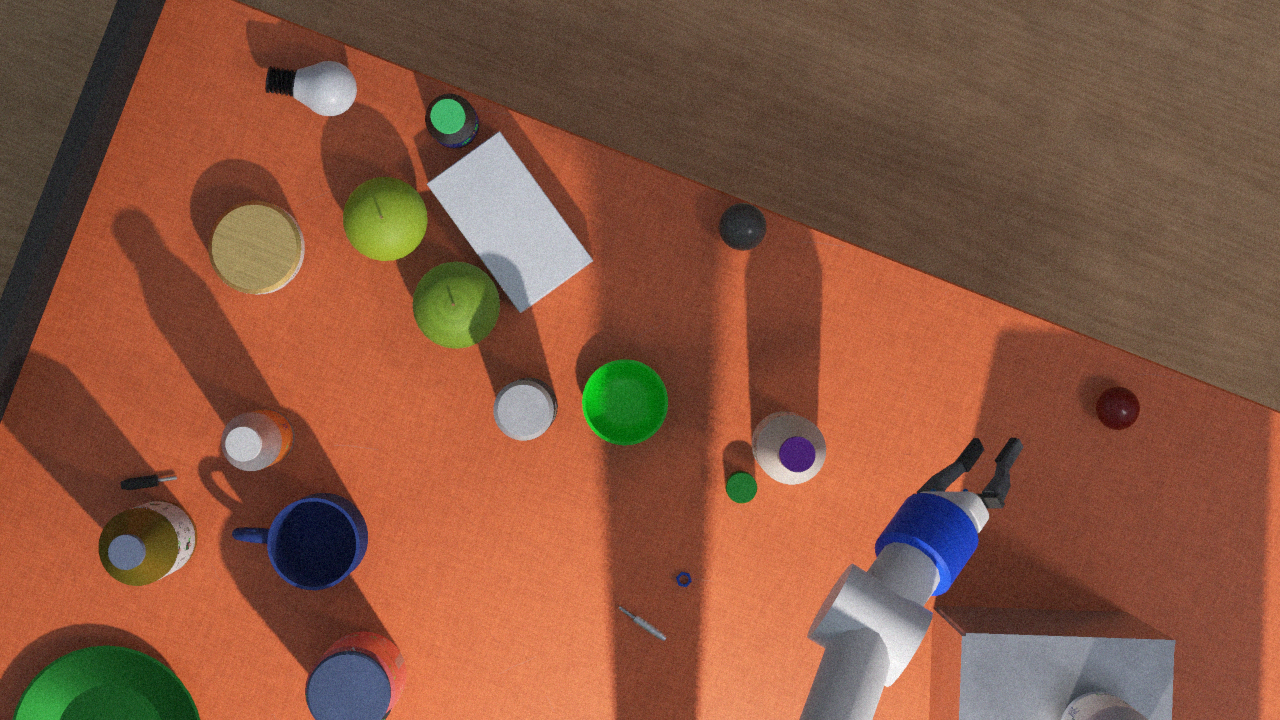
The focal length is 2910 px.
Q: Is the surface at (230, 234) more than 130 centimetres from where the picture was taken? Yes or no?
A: Yes
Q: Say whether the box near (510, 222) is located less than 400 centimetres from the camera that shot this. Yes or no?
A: Yes
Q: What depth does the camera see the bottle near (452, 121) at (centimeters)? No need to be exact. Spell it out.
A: Two hundred fifty-seven centimetres
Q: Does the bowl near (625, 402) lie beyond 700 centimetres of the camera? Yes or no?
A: No
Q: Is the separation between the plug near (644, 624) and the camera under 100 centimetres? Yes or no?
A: No
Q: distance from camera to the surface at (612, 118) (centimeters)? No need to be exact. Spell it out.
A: Three hundred fifty-six centimetres
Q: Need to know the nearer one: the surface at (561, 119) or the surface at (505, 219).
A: The surface at (505, 219)
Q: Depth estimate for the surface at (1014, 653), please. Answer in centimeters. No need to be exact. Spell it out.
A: Two hundred forty-four centimetres
